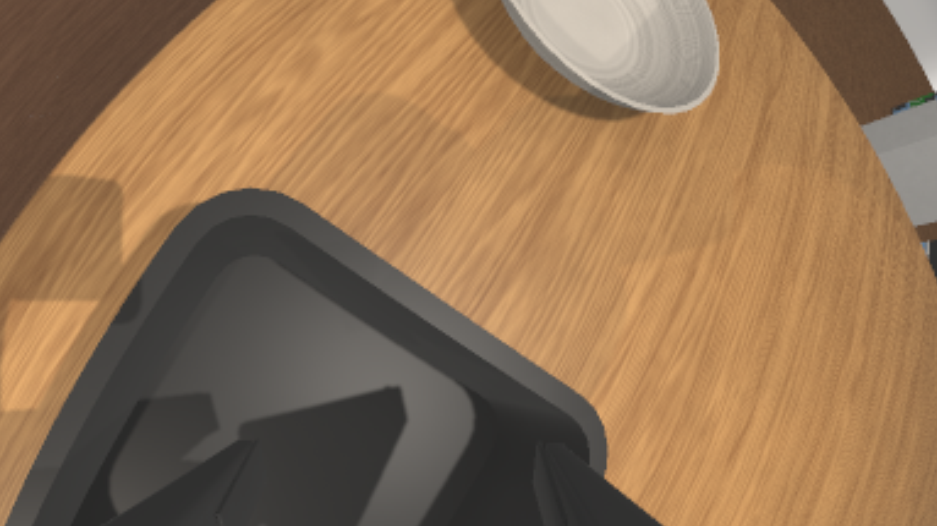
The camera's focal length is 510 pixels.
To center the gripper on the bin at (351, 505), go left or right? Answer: left
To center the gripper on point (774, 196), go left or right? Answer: right
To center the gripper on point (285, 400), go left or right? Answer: left
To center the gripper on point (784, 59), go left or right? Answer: right
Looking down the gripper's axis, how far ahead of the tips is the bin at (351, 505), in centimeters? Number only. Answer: 4.8
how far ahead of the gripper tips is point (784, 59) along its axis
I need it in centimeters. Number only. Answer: 26.2
